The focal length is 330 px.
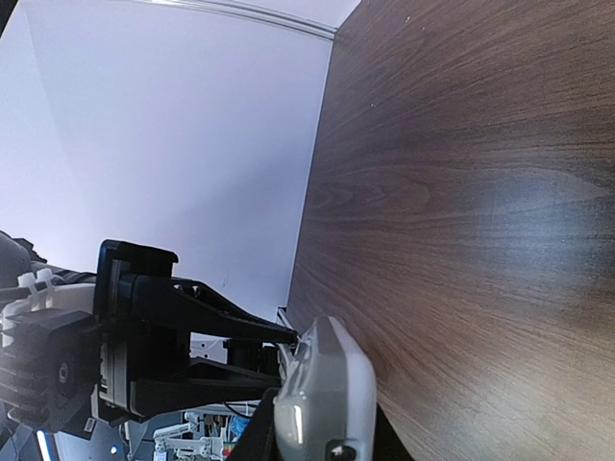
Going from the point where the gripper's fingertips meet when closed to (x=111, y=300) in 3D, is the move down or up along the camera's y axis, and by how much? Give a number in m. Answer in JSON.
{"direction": "up", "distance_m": 0.019}

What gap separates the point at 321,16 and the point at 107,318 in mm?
825

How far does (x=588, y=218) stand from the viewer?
143 mm

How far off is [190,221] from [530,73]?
2.270 ft

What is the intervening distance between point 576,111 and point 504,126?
0.066 meters

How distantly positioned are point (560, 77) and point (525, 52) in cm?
4.6

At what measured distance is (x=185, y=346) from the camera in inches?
6.92

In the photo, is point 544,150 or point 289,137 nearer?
point 544,150

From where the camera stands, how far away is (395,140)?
382mm

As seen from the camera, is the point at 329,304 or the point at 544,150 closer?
the point at 544,150

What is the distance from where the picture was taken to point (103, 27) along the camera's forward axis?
23.60 inches

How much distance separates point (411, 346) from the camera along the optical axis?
28.9 centimetres

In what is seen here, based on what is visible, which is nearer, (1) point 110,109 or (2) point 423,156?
(2) point 423,156

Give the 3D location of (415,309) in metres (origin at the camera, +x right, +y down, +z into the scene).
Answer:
(0.099, 0.078, 0.296)

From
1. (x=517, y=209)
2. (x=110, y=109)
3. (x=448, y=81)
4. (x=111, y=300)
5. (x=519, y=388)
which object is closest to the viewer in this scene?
(x=111, y=300)

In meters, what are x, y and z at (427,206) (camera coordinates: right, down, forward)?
(0.112, -0.021, 0.304)

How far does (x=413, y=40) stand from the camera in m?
0.360

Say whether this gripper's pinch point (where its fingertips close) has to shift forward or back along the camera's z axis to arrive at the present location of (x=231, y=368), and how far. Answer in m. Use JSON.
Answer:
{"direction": "forward", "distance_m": 0.078}

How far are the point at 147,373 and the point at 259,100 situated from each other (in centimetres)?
70.7

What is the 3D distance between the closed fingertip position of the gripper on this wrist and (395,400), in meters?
0.246

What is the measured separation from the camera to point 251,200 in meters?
0.746

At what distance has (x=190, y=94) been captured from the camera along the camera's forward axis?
68.7 centimetres

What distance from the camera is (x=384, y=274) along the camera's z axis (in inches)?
14.19

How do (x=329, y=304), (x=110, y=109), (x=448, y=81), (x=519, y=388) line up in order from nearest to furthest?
1. (x=519, y=388)
2. (x=448, y=81)
3. (x=329, y=304)
4. (x=110, y=109)

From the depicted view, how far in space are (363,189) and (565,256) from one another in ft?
1.020

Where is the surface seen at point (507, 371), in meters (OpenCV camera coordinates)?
(0.133, 0.097, 0.180)

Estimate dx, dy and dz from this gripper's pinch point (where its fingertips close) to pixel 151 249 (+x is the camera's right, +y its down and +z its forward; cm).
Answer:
(-9.1, -4.3, 7.5)
